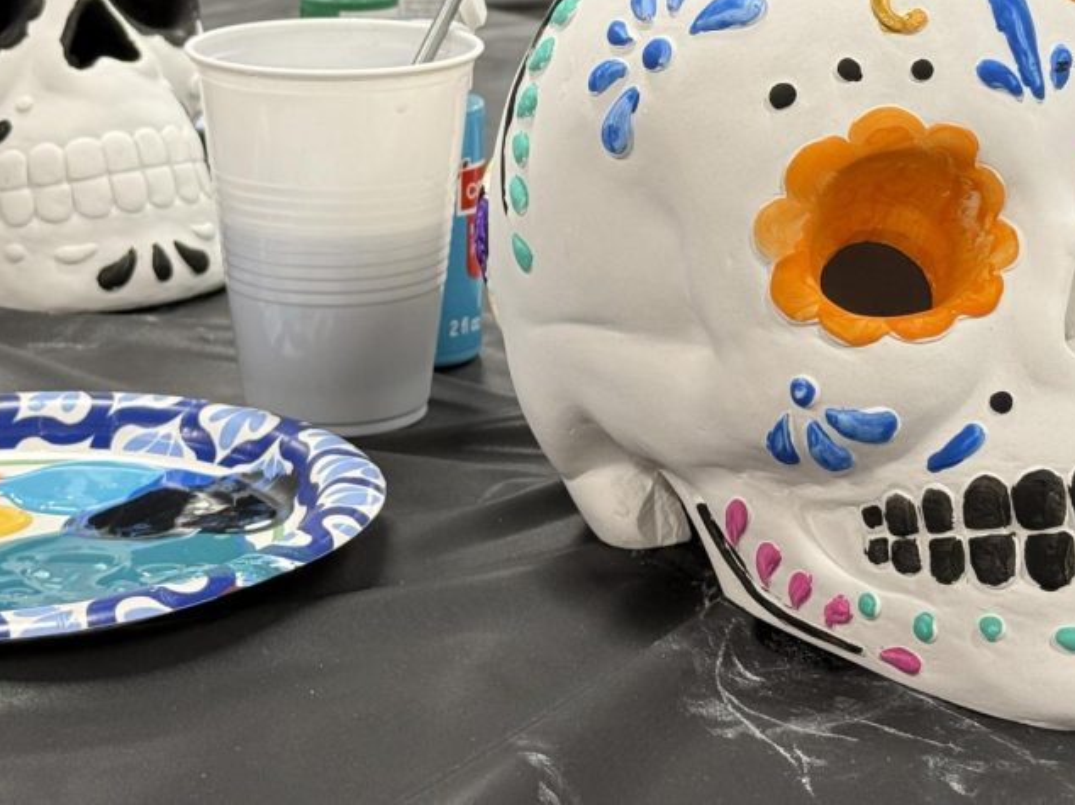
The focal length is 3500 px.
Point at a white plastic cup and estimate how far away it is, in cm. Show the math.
Location: (336, 210)
Endpoints: (324, 19), (345, 429)
Apparent size = sqrt((345 - 324)^2 + (429 - 19)^2) = 411 px
Actual size: about 12.4 cm
Depth = focal length * actual size / apparent size = 3500 * 12.4 / 411 = 105.6 cm
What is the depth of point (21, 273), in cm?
117.5
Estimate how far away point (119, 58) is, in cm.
120.2
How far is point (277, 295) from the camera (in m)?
1.05
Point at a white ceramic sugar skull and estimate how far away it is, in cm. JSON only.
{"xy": [882, 288], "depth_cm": 95.3}
